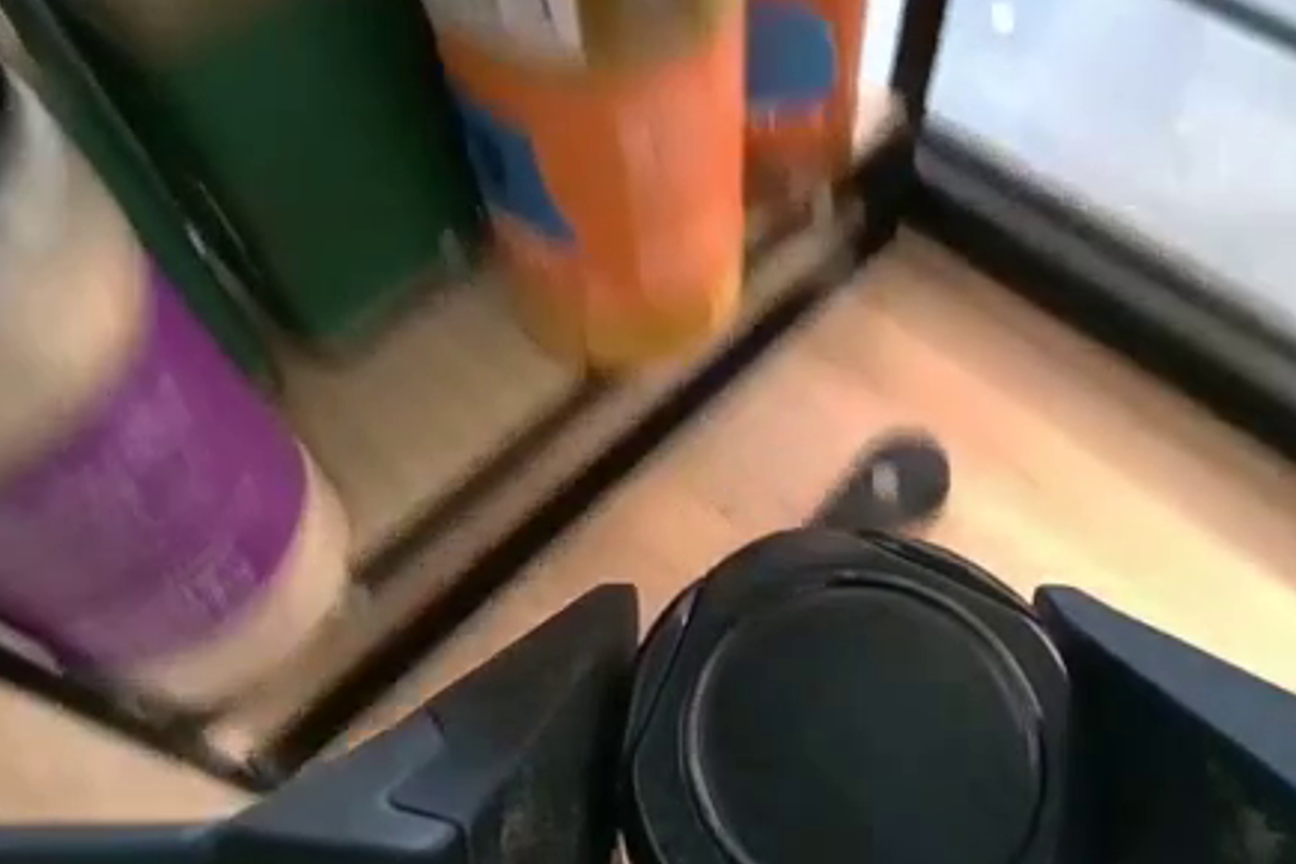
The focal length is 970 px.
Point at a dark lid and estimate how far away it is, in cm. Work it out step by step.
Location: (859, 847)
Edge pixels: (630, 759), (1071, 759)
Span in the image = 1071 − 630 = 441 px
Real span ≈ 3.9 cm
Depth = focal length × real span / span in the image = 970 × 3.9 / 441 = 8.6 cm
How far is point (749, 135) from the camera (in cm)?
18.3
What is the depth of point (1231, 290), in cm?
23.4
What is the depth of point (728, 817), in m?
0.082
